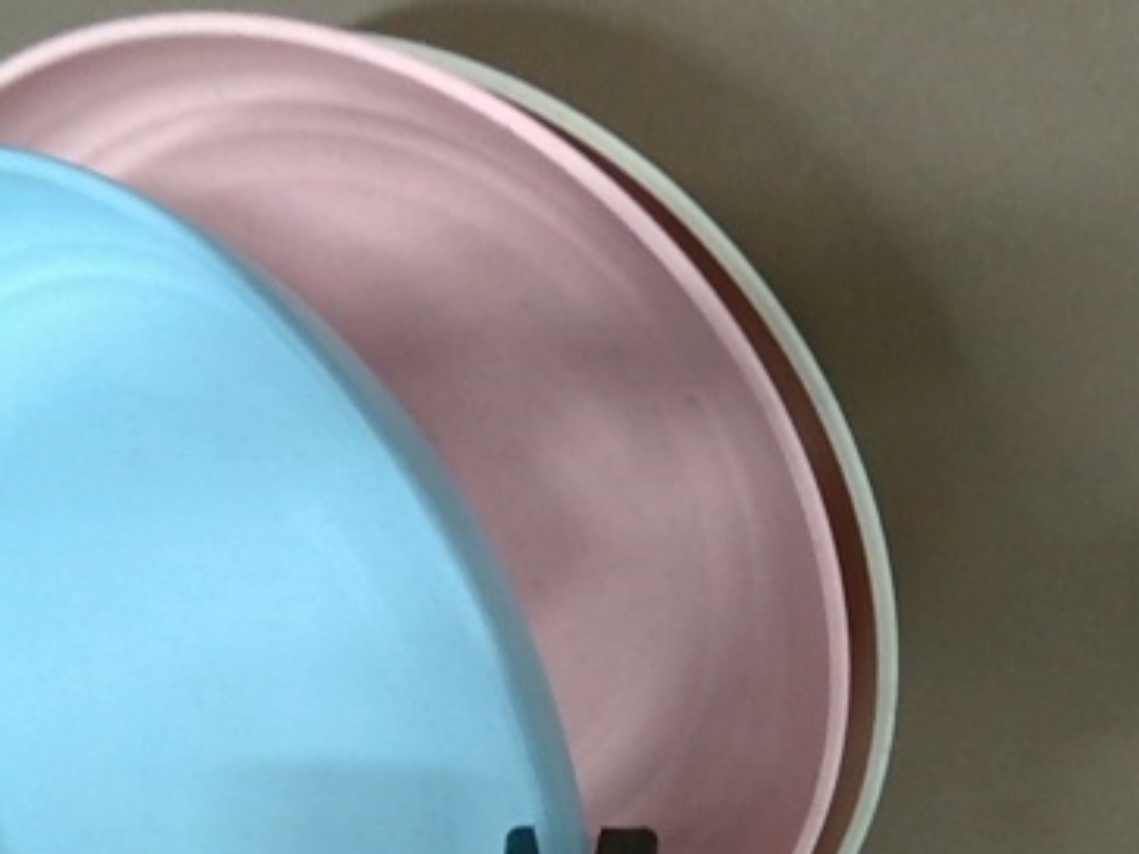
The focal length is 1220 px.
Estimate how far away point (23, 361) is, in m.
0.194
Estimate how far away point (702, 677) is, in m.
0.214
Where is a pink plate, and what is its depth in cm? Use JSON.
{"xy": [596, 389], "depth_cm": 20.9}
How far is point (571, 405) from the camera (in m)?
0.211
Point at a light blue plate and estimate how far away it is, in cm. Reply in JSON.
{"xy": [129, 699], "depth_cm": 21.0}
